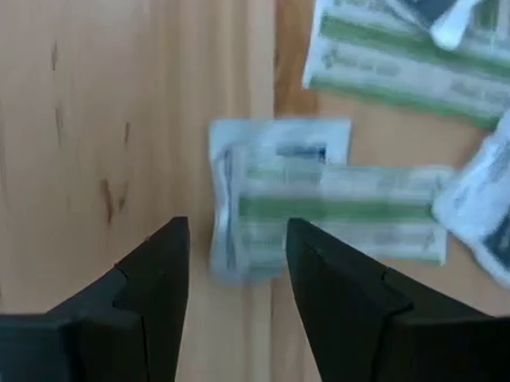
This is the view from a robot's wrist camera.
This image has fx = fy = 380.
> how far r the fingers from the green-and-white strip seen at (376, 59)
7.2 cm
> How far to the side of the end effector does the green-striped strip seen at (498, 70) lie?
9.2 cm to the right
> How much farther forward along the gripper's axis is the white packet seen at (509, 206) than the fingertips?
3.2 cm
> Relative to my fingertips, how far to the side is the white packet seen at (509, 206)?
10.2 cm to the right
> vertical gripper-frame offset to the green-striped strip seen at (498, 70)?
4.4 cm up
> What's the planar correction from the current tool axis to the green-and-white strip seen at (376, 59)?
4.4 cm to the right and 4.8 cm up
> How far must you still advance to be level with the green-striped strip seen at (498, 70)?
4.2 cm
